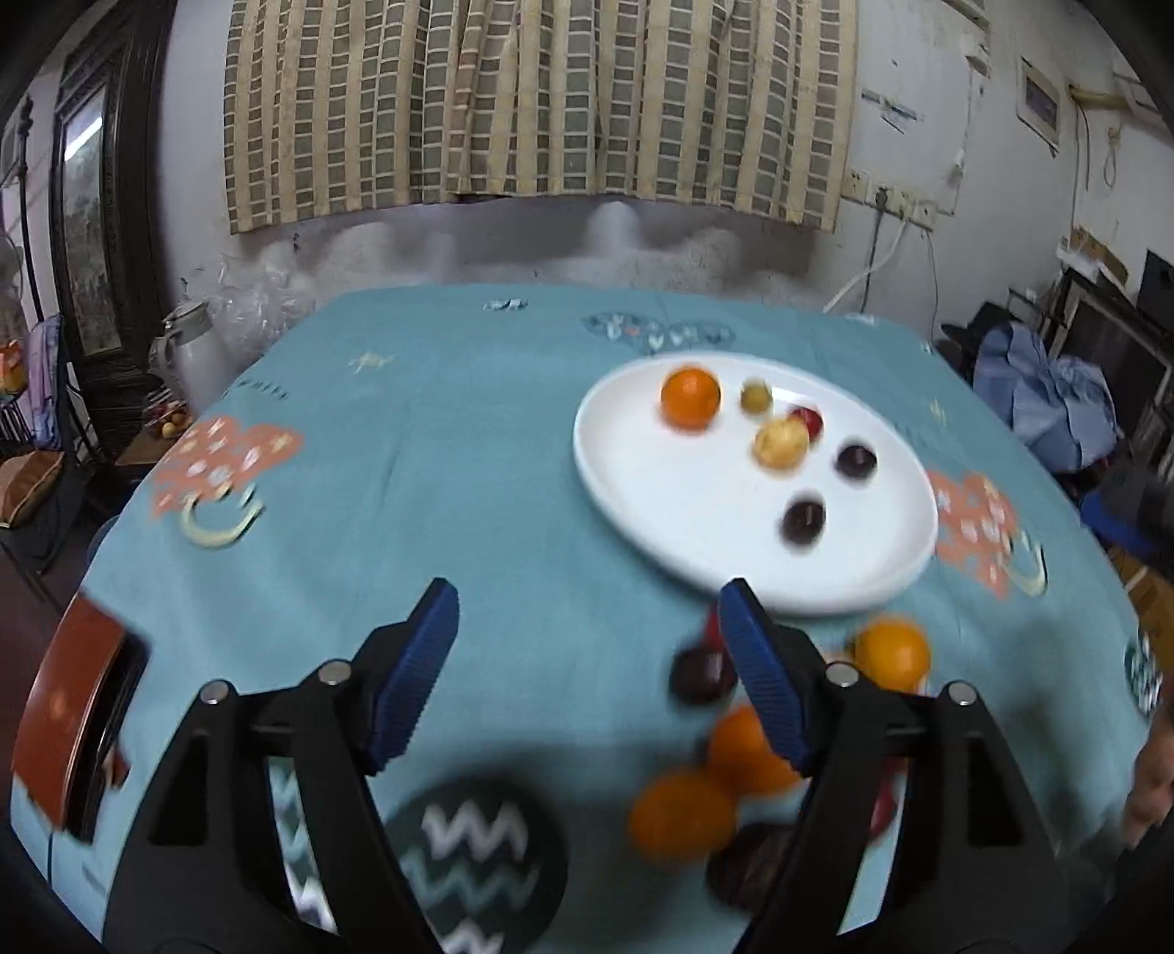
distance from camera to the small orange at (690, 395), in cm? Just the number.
31.0
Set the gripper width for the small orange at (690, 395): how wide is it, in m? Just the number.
0.045
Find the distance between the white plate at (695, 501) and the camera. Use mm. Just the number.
276
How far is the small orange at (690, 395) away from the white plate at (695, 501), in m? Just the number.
0.080
